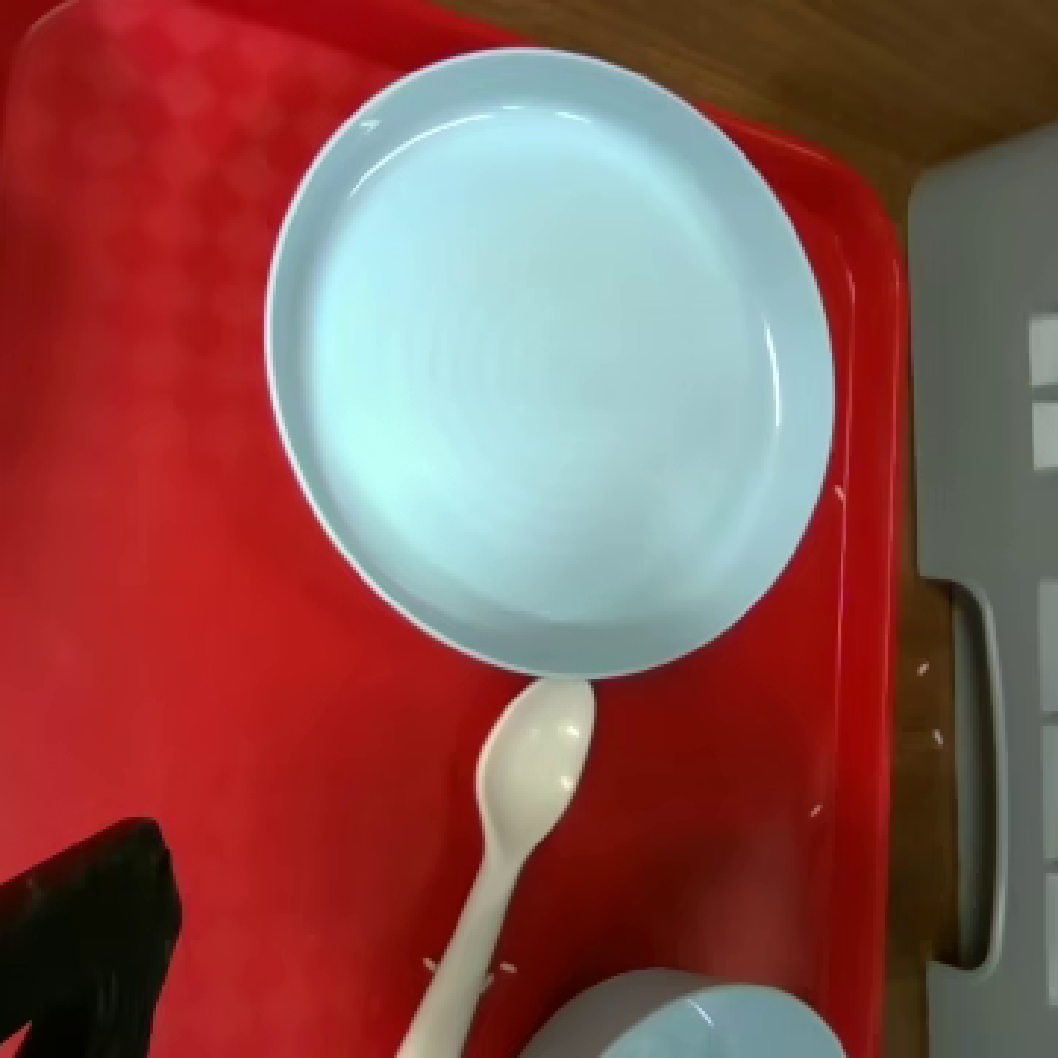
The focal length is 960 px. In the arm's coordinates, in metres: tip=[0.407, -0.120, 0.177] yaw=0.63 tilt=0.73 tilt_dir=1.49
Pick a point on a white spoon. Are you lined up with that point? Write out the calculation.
White spoon: at (536, 747)
Where the gripper would land if lowered vertically: (291, 697)
Offset right in the picture ≈ 0.067 m
Offset up in the picture ≈ -0.017 m
Picture right, in the arm's axes = (cos(yaw), sin(yaw)) = (cos(0.63), sin(0.63)) = (0.808, 0.589)
Picture up, in the arm's axes = (-sin(yaw), cos(yaw)) = (-0.589, 0.808)
Move = offset right · picture right + offset up · picture up = 0.067 · (0.808, 0.589) + (-0.017) · (-0.589, 0.808) = (0.064, 0.026) m
Goal = tip + move = (0.407, -0.120) + (0.064, 0.026) = (0.471, -0.094) m
Length of the move = √(0.064² + 0.026²) = 0.069 m
Lined up (within 0.02 m)? 0.069 ≥ 0.02, so no
